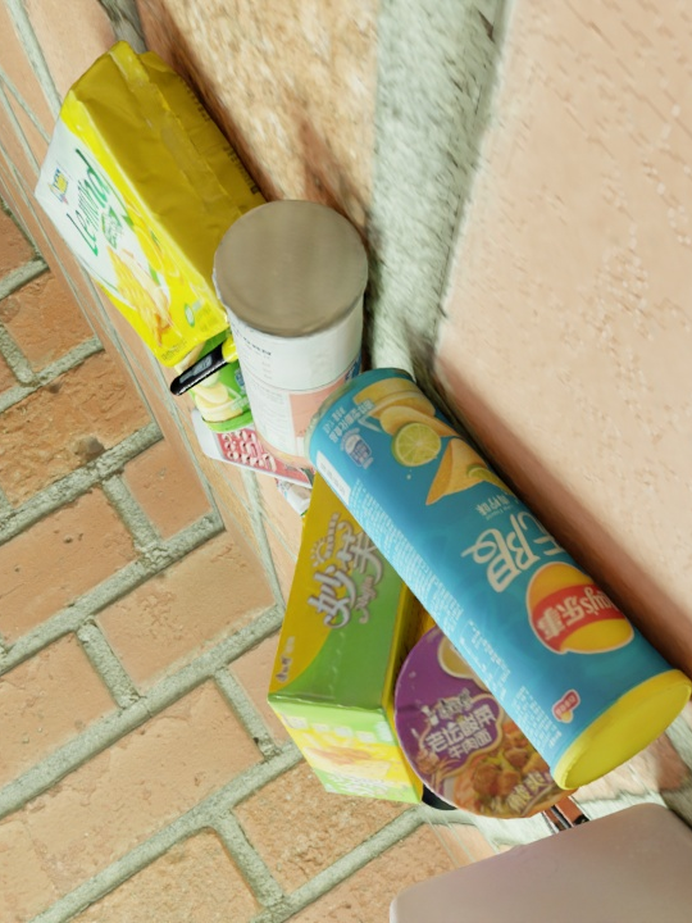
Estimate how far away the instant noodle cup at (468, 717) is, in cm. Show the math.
Edge pixels: (415, 642), (548, 810)
Actual size across the line of sight: about 12.2 cm
Size in the image = sqrt((548 - 415)^2 + (810 - 642)^2) = 214 px
Focal length: about 1180 px
Distance from the camera = focal length * actual size / size in the image = 1180 * 12.2 / 214 = 67.3 cm
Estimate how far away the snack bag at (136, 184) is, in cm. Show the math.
Edge pixels: (62, 103), (227, 331)
Actual size across the line of sight: about 17.7 cm
Size in the image = sqrt((227 - 62)^2 + (331 - 103)^2) = 281 px
Distance from the camera = focal length * actual size / size in the image = 1180 * 17.7 / 281 = 74.3 cm
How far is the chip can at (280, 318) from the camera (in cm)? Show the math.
Edge pixels: (294, 199), (294, 467)
Actual size across the line of sight: about 14.6 cm
Size in the image = 467 - 199 = 268 px
Distance from the camera = focal length * actual size / size in the image = 1180 * 14.6 / 268 = 64.3 cm
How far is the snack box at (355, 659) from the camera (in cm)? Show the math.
Edge pixels: (328, 486), (328, 790)
Actual size across the line of sight: about 19.4 cm
Size in the image = 790 - 486 = 304 px
Distance from the camera = focal length * actual size / size in the image = 1180 * 19.4 / 304 = 75.3 cm
